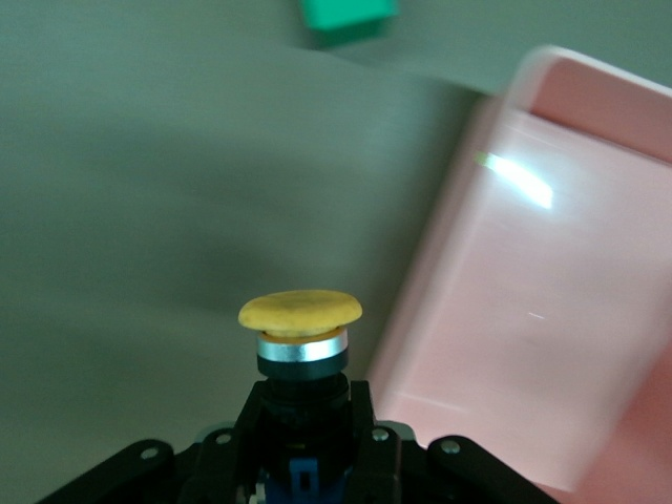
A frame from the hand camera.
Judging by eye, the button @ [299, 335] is 5.1 inches from the camera.
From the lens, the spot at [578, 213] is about 12.5 inches away.
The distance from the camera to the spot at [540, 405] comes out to 14.2 inches.
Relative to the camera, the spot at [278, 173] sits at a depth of 12.5 inches.
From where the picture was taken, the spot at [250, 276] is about 13.3 inches away.
